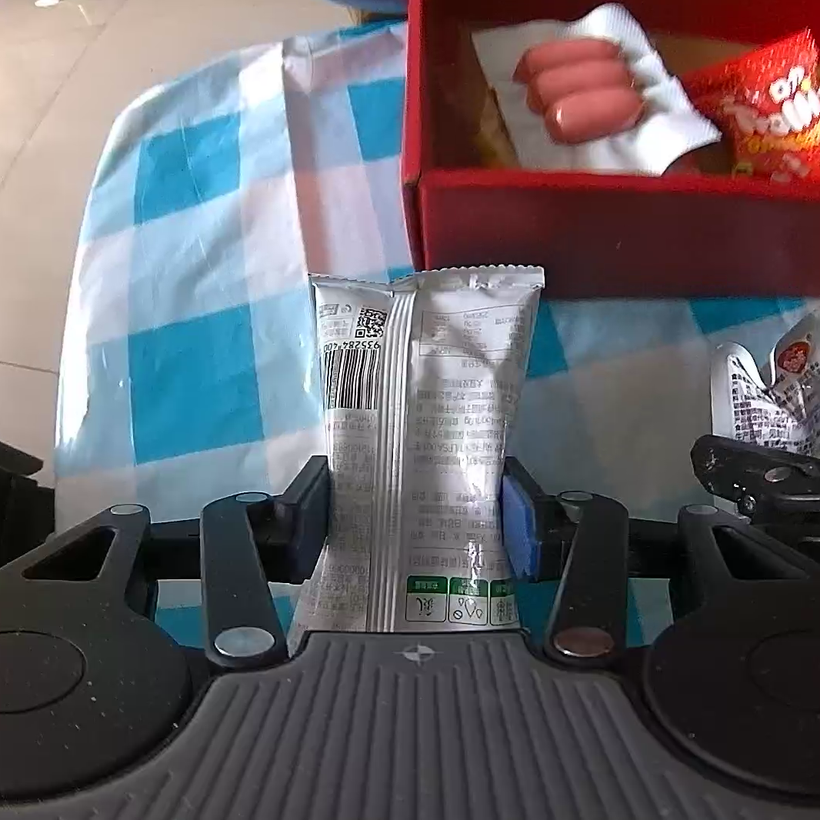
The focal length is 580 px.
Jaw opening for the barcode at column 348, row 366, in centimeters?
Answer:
1.5 cm.
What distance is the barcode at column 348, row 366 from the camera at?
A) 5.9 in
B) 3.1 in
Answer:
A
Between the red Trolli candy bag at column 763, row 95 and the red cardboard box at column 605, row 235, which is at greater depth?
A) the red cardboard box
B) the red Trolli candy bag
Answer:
B
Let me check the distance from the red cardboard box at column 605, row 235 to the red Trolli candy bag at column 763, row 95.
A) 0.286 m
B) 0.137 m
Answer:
B
